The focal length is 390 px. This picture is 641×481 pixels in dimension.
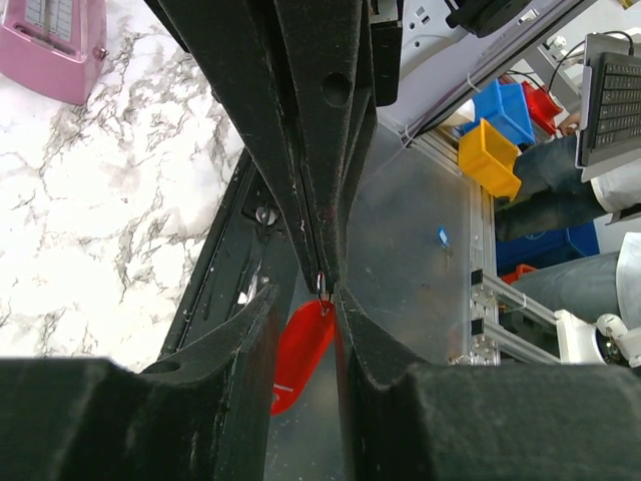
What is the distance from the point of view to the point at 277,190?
0.129m

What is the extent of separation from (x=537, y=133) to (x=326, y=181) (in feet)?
4.667

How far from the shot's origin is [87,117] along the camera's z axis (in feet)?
1.608

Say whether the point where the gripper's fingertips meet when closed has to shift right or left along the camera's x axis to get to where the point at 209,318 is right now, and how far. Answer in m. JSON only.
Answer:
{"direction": "left", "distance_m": 0.135}

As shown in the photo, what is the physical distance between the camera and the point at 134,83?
21.44 inches

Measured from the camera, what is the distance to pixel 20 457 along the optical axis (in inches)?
1.15

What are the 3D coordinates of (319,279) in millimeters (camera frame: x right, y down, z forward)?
(-1, 13, 148)

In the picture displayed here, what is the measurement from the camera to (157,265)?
47.5 centimetres

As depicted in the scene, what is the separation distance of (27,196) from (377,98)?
43.3cm

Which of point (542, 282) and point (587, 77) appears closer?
point (587, 77)

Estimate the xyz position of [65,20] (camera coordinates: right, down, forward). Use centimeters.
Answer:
(-27.5, -24.0, 41.5)

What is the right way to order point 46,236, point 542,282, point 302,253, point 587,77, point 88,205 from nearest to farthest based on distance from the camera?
point 302,253 → point 46,236 → point 88,205 → point 587,77 → point 542,282

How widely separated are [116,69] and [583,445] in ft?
2.124

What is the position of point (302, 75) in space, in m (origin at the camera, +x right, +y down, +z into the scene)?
(-0.005, -0.045, 0.104)

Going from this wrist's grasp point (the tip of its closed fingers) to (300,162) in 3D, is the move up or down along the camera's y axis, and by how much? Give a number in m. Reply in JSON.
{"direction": "up", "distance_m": 0.045}

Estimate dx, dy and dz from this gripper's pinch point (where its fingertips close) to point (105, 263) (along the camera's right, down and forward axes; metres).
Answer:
(-0.241, 0.001, 0.294)

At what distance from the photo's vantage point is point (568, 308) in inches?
37.52

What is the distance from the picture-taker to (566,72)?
2.195 feet

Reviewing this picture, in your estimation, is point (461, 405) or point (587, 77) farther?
point (587, 77)

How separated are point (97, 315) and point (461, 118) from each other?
85.0cm

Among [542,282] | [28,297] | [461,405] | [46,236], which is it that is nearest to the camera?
[461,405]

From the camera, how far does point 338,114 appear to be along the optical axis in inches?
4.40

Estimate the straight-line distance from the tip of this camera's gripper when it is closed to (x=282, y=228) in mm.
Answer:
449

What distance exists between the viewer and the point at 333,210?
131mm

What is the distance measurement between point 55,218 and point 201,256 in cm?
16.6

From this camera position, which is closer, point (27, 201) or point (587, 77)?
point (27, 201)

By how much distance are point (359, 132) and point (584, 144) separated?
0.513 m
